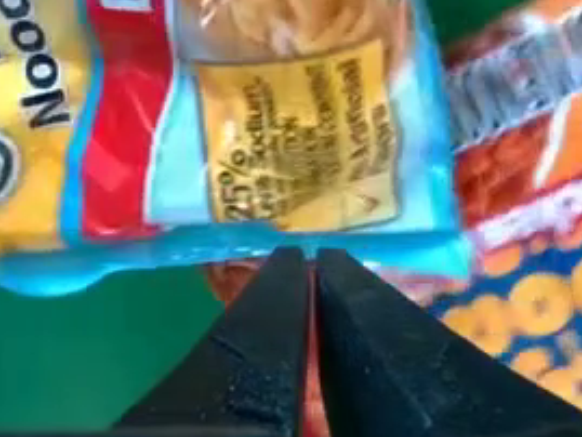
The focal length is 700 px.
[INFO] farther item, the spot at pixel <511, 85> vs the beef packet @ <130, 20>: The spot at pixel <511, 85>
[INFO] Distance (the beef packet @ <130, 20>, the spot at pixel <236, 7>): 0.019 m
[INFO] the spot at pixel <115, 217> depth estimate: 0.133 m
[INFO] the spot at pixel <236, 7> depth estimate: 0.108 m
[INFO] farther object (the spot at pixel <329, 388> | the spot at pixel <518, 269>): The spot at pixel <518, 269>
